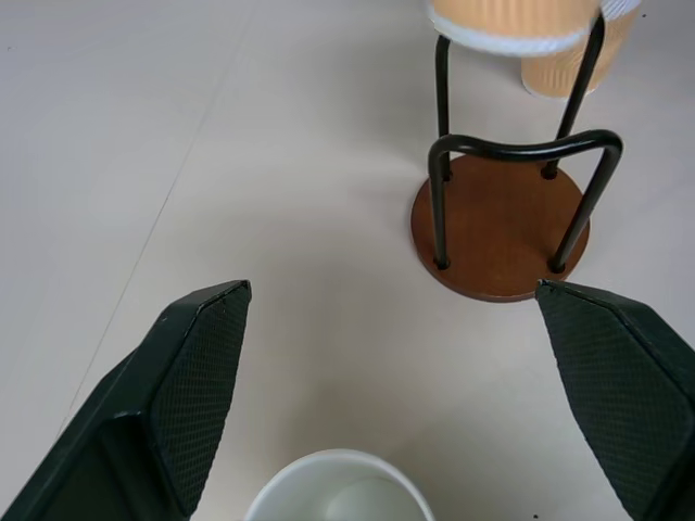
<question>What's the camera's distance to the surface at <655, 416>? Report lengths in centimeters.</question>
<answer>about 6.4 cm</answer>
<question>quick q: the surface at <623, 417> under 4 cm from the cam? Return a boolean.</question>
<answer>false</answer>
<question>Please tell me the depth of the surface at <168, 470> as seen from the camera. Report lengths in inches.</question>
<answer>about 2.5 in</answer>
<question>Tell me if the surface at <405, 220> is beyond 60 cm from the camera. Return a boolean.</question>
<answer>false</answer>
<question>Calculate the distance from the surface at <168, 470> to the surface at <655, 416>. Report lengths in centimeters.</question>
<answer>about 7.3 cm</answer>
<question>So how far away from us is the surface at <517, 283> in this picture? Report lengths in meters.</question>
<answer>about 0.242 m</answer>
